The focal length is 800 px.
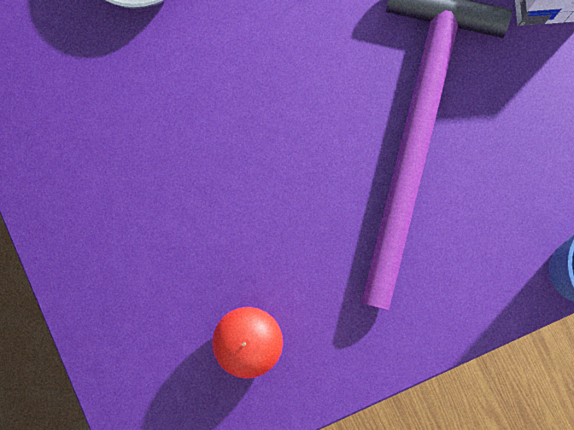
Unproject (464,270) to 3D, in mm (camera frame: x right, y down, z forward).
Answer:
(160, 51, 731)

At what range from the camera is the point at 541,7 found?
709 millimetres

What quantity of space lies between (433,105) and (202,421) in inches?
13.92

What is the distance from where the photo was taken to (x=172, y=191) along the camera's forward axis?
0.749m

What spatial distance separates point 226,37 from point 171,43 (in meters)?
0.054

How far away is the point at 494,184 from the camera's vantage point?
2.424ft

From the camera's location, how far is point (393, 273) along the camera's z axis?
2.331 ft

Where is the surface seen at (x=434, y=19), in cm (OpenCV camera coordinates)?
(13.4, -17.9, 73.8)

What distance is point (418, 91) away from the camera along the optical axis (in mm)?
729

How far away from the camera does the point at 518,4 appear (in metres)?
0.744

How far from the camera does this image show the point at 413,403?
1.359 m

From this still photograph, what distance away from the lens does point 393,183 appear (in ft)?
2.371

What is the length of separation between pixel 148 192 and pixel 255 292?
13.8 cm

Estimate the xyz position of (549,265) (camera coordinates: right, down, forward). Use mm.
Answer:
(235, 45, 725)

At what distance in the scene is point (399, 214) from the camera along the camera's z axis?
713 millimetres
